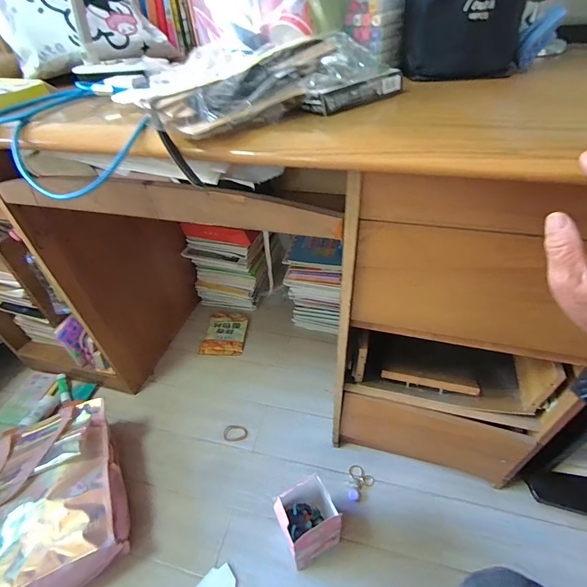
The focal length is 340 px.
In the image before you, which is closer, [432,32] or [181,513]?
[432,32]

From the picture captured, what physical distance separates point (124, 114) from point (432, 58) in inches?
18.15

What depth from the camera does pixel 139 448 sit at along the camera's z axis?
2.821ft

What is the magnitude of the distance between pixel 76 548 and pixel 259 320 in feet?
2.413

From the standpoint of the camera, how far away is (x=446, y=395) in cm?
66.3

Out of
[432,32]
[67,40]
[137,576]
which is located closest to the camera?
[432,32]

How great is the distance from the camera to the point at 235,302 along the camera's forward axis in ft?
4.028

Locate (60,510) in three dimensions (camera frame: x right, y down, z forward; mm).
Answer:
(-443, 412, 642)

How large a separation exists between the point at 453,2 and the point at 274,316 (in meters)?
0.928

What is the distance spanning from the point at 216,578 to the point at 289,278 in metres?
0.719

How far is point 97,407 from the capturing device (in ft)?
2.602

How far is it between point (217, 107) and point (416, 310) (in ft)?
1.244

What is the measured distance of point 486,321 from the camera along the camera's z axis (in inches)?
18.66

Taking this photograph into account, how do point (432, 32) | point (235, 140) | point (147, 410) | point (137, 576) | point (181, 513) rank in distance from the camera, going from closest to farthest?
point (235, 140), point (432, 32), point (137, 576), point (181, 513), point (147, 410)

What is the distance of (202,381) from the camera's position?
102.7 centimetres

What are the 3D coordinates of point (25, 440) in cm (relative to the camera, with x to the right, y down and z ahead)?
(-61.9, 34.0, 78.0)

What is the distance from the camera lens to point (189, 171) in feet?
1.160

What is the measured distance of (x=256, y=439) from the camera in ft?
2.882

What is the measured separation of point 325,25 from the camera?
48.1cm

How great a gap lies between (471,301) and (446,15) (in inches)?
15.34

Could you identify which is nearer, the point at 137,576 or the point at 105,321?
the point at 137,576

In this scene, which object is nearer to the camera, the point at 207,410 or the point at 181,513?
the point at 181,513

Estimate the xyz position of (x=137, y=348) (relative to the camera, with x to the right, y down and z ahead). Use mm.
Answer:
(-462, 162, 994)
